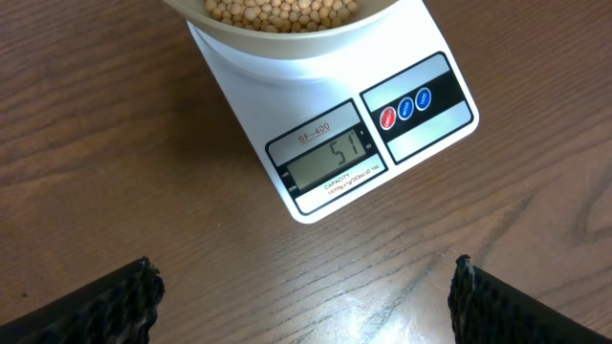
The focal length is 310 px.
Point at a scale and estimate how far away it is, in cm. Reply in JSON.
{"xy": [349, 113], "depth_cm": 21.3}
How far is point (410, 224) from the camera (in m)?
0.224
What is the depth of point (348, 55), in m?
0.213
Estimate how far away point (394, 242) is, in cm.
22.2
